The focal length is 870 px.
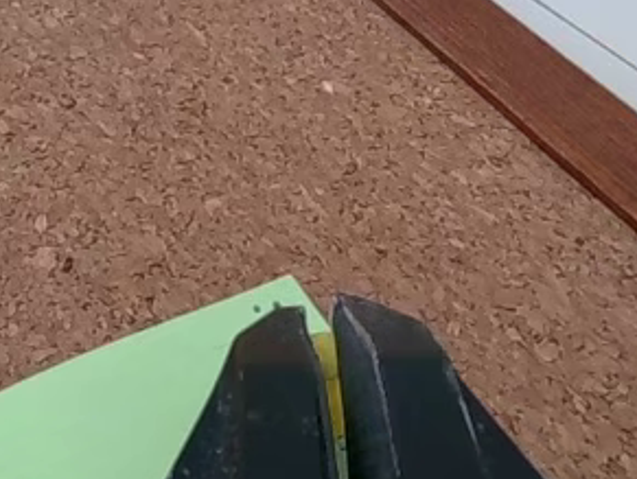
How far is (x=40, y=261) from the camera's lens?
0.125 m

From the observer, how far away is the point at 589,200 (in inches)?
5.51

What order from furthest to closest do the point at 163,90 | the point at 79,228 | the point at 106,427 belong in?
1. the point at 163,90
2. the point at 79,228
3. the point at 106,427

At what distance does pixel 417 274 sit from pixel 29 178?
0.206ft

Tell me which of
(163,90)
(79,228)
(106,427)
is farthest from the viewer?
(163,90)

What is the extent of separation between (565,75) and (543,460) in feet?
0.242

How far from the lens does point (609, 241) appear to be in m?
0.134

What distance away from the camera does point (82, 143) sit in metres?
0.141

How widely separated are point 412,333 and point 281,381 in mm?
16

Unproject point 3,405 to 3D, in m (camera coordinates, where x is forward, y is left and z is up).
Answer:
(0.109, 0.041, -0.022)

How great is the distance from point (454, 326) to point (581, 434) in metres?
0.021

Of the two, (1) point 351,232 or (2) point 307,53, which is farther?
(2) point 307,53

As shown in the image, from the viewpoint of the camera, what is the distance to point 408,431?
0.229ft

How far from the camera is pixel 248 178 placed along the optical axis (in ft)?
0.452

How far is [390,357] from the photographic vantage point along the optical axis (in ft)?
0.267

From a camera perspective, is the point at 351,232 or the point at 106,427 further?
the point at 351,232

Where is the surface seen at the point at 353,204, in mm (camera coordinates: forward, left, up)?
(136, -5, 5)

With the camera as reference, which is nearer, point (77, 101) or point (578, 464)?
point (578, 464)

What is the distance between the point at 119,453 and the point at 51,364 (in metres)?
0.017

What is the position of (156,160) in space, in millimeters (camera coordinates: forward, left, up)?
(139, 26, 13)

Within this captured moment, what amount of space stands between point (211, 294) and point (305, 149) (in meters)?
0.033

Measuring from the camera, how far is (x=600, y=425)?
114mm

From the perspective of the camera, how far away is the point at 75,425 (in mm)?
108
